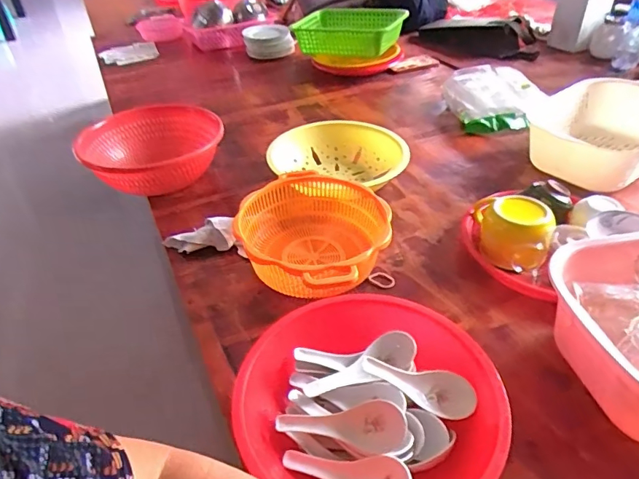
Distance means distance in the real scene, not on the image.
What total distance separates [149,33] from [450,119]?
124.7 centimetres

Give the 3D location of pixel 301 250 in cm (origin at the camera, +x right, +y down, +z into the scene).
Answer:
(-2.8, 1.8, 73.0)

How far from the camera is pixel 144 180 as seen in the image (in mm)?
808

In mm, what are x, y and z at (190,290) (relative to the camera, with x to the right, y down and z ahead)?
(-186, 73, 677)

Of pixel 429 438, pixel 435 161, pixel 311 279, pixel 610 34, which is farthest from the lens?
pixel 610 34

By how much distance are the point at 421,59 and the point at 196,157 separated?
878mm

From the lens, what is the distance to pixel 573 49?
4.605 feet

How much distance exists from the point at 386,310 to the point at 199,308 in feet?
0.886

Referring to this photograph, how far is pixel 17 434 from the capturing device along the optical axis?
0.839ft

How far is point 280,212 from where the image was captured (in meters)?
0.782

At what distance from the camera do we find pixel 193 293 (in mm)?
673

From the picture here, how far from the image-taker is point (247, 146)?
1.016m

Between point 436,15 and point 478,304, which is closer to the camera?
point 478,304

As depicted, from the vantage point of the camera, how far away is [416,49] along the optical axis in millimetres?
1459

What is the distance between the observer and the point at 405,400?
18.09 inches

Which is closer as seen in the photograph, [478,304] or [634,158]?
[478,304]

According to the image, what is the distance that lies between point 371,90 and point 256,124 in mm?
378

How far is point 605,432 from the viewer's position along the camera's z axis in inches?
19.03

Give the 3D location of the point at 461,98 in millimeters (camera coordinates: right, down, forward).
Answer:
(334, -331, 1102)

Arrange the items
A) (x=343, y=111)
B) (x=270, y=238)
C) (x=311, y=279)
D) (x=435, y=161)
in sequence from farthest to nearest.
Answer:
(x=343, y=111) > (x=435, y=161) > (x=270, y=238) > (x=311, y=279)

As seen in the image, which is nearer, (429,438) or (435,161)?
(429,438)

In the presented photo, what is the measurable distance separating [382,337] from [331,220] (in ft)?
1.002

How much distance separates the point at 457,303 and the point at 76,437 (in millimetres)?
486
